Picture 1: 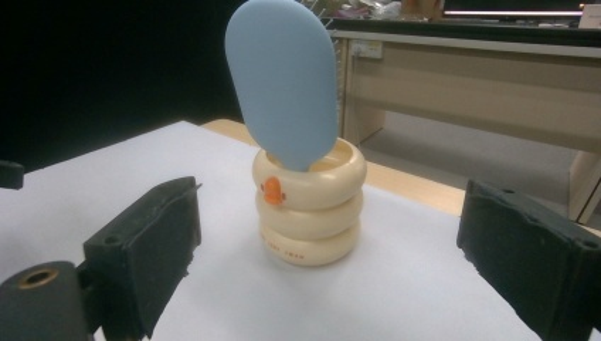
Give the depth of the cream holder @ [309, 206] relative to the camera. 25.1 cm.
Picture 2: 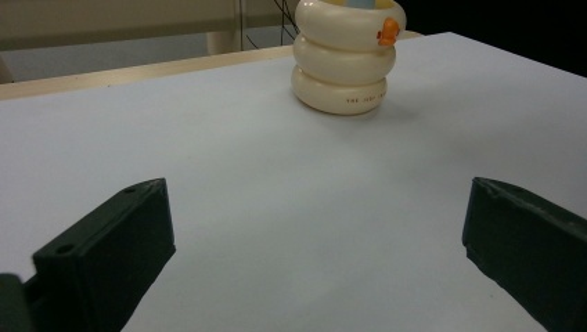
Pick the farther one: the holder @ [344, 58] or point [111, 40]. Point [111, 40].
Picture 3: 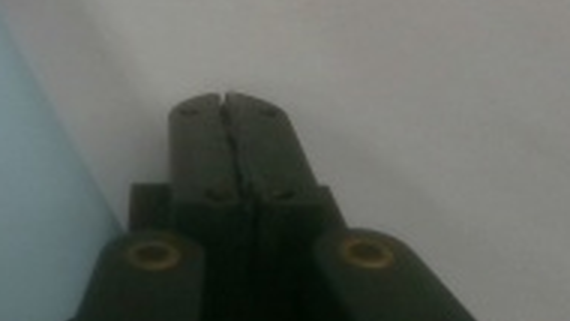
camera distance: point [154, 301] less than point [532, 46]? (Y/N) Y.
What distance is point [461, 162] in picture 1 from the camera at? 185.9 cm.
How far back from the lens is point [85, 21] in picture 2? 128.1 cm.
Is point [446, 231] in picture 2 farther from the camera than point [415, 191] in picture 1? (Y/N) N.
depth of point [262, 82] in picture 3 11.8 cm.
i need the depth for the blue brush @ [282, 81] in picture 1 18.9 cm.
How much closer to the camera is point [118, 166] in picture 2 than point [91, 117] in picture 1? 83.9 cm.
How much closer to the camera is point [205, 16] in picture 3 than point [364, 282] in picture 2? 5.5 cm.
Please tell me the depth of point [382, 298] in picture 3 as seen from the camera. 6.7 cm.
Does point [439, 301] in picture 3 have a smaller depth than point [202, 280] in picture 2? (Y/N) Y.
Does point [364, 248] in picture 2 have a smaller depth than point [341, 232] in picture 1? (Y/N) Y.
